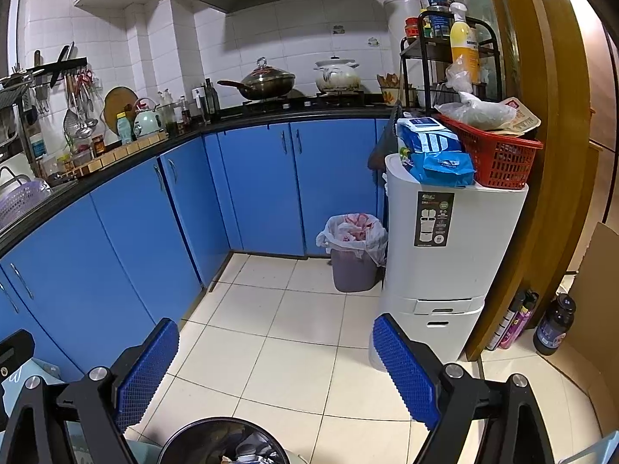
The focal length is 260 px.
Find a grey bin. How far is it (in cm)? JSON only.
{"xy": [353, 274], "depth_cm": 114.5}
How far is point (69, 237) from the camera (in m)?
0.608
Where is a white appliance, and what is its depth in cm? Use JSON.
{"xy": [448, 237], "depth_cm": 49.1}
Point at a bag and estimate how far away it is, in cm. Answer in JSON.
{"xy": [443, 167], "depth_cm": 39.5}
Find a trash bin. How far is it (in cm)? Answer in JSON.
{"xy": [193, 460], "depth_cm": 37.0}
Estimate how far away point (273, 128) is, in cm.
110.9
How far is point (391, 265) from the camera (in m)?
0.655
